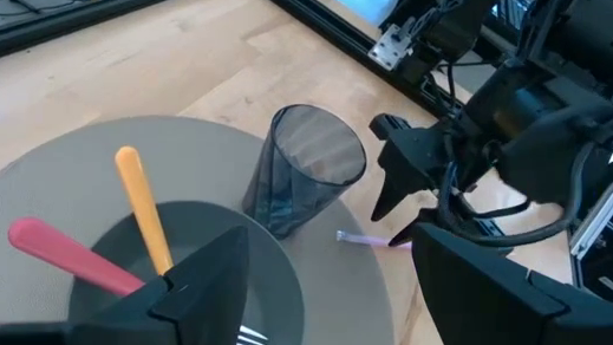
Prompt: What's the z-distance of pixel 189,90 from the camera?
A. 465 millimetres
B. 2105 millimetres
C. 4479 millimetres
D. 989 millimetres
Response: A. 465 millimetres

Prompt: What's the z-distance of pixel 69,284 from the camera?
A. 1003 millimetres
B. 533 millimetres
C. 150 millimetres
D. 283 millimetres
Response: D. 283 millimetres

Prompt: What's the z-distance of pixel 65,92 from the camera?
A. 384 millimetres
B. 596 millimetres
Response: A. 384 millimetres

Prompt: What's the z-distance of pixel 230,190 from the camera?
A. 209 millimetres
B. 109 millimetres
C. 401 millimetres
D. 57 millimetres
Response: C. 401 millimetres

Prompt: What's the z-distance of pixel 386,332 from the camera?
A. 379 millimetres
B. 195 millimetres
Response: A. 379 millimetres

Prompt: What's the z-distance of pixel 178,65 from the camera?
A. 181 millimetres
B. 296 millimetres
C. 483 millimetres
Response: C. 483 millimetres

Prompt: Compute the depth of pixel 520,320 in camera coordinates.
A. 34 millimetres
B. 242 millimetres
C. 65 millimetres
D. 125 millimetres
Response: C. 65 millimetres

